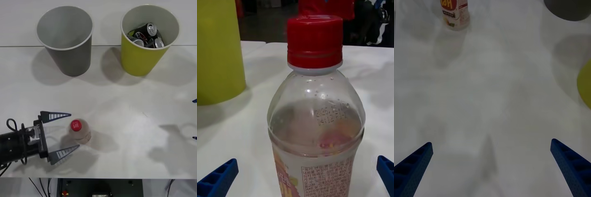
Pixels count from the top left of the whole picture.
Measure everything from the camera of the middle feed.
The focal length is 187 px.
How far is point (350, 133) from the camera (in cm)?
11.0
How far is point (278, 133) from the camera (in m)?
0.112
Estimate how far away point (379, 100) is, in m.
0.421
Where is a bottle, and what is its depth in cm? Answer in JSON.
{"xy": [315, 137], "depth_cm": 10.5}
